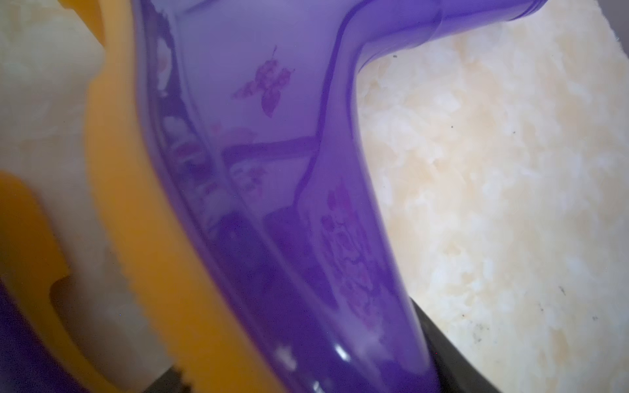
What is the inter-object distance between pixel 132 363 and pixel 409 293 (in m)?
0.148

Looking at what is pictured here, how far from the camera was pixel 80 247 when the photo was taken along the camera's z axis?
0.109 meters

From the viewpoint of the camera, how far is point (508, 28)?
0.178 m

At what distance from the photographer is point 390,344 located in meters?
0.067

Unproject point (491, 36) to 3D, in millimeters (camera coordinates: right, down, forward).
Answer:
(138, -112, 173)

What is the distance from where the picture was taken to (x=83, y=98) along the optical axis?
0.120 meters

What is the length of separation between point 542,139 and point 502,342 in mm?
138

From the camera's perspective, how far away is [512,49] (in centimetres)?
17.4

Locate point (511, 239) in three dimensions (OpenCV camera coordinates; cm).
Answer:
(13.0, 3.2, 14.7)

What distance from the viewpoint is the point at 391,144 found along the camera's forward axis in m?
0.143

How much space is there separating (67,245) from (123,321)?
45 millimetres

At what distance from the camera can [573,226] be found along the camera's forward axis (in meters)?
0.157

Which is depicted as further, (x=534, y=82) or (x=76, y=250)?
(x=534, y=82)

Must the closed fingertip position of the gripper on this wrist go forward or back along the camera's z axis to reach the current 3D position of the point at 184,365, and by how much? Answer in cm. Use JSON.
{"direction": "back", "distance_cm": 3.8}

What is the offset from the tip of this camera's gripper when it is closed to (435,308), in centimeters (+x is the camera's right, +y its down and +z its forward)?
(7.1, 1.6, 3.6)

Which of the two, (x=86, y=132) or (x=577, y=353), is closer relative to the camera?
(x=86, y=132)

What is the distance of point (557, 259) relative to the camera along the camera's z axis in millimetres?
150

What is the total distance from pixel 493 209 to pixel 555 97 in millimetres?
111

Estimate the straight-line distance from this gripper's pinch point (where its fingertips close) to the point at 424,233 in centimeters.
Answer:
8.3

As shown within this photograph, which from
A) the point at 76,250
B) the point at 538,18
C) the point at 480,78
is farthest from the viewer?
the point at 538,18

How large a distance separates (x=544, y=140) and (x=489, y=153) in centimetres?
5.2

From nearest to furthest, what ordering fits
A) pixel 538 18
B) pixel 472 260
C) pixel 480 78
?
pixel 472 260 → pixel 480 78 → pixel 538 18

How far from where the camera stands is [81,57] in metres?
0.122

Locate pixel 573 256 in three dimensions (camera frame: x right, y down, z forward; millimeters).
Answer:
(179, 44, 153)

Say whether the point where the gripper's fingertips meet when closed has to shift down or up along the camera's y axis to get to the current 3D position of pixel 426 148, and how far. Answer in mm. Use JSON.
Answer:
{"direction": "up", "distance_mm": 76}

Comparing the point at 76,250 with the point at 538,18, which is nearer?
the point at 76,250

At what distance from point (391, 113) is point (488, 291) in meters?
0.122
